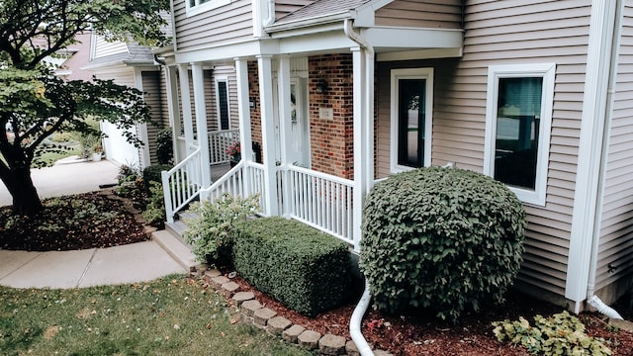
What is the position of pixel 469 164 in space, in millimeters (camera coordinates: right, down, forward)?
(2122, -185, 6312)

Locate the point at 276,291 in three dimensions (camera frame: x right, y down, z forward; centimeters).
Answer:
(-50, 142, 572)

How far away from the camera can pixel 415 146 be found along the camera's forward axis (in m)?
7.19

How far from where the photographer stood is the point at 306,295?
531cm

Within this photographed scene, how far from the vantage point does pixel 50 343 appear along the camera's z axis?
5.20 meters

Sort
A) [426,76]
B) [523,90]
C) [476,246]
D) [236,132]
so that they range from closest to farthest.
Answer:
1. [476,246]
2. [523,90]
3. [426,76]
4. [236,132]

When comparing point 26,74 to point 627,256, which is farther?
point 26,74

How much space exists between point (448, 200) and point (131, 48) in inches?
489

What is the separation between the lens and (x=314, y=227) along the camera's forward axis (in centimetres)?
678

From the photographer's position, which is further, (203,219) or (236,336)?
(203,219)

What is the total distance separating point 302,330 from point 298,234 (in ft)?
4.11

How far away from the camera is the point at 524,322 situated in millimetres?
4645

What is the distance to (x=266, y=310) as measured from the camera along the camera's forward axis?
5.59 metres

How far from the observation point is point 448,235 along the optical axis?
4.49m

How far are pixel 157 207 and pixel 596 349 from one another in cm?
840

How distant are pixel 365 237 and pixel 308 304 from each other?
1047 millimetres

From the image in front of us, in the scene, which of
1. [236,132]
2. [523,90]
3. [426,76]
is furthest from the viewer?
[236,132]

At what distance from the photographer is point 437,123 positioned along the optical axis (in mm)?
6672

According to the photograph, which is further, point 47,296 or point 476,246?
point 47,296

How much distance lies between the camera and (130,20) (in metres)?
9.18

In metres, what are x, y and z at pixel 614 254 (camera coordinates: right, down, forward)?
(3.68, 0.95, 5.62)

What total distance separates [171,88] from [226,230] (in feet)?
18.8

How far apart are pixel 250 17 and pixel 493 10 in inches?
137
